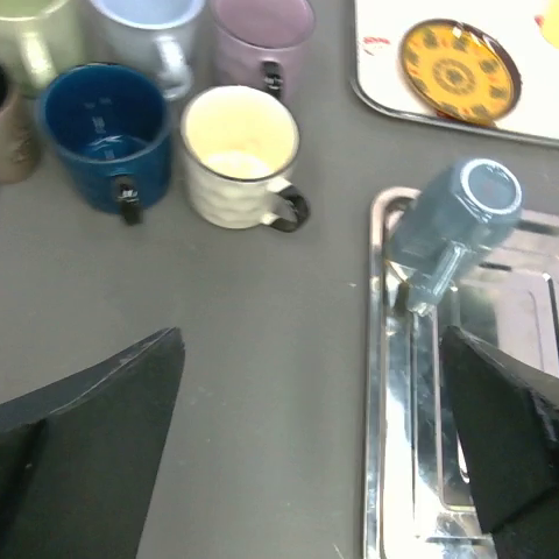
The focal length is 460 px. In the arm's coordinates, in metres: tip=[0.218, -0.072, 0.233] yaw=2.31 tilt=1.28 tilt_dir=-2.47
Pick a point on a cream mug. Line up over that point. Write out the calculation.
Cream mug: at (240, 136)
Spot straight below the gripper: (250, 415)
Error right in the image ≈ -0.026 m
Error up in the image ≈ 0.220 m
Image right, in the arm's axes = (cos(yaw), sin(yaw)) = (cos(2.31), sin(2.31)) = (-0.674, 0.739)
Image up, in the arm's axes = (-sin(yaw), cos(yaw)) = (-0.739, -0.674)
Move = error right × image right + error up × image up = -0.026 × (-0.674, 0.739) + 0.220 × (-0.739, -0.674) = (-0.145, -0.167) m
New position = tip + move = (0.218, -0.072) + (-0.145, -0.167) = (0.073, -0.239) m
Length of the move = √((-0.145)² + (-0.167)²) = 0.221 m
Lined up to begin with (within 0.02 m)? 0.221 ≥ 0.02, so no
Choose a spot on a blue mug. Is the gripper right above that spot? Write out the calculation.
Blue mug: at (104, 115)
Spot straight below the gripper: (250, 415)
Error right in the image ≈ -0.136 m
Error up in the image ≈ 0.226 m
Image right, in the arm's axes = (cos(yaw), sin(yaw)) = (cos(2.31), sin(2.31)) = (-0.674, 0.739)
Image up, in the arm's axes = (-sin(yaw), cos(yaw)) = (-0.739, -0.674)
Move = error right × image right + error up × image up = -0.136 × (-0.674, 0.739) + 0.226 × (-0.739, -0.674) = (-0.075, -0.253) m
New position = tip + move = (0.218, -0.072) + (-0.075, -0.253) = (0.143, -0.325) m
Length of the move = √((-0.075)² + (-0.253)²) = 0.264 m
Lined up (within 0.02 m)? 0.264 ≥ 0.02, so no
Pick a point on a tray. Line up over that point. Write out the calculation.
Tray: at (540, 299)
Spot straight below the gripper: (250, 415)
Error right in the image ≈ 0.278 m
Error up in the image ≈ 0.117 m
Image right, in the arm's axes = (cos(yaw), sin(yaw)) = (cos(2.31), sin(2.31)) = (-0.674, 0.739)
Image up, in the arm's axes = (-sin(yaw), cos(yaw)) = (-0.739, -0.674)
Move = error right × image right + error up × image up = 0.278 × (-0.674, 0.739) + 0.117 × (-0.739, -0.674) = (-0.274, 0.127) m
New position = tip + move = (0.218, -0.072) + (-0.274, 0.127) = (-0.056, 0.055) m
Length of the move = √((-0.274)² + 0.127²) = 0.302 m
Lined up to begin with (within 0.02 m)? 0.302 ≥ 0.02, so no
